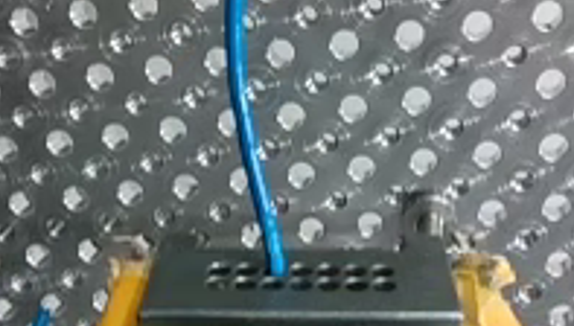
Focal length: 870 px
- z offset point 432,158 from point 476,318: 0.18 m.
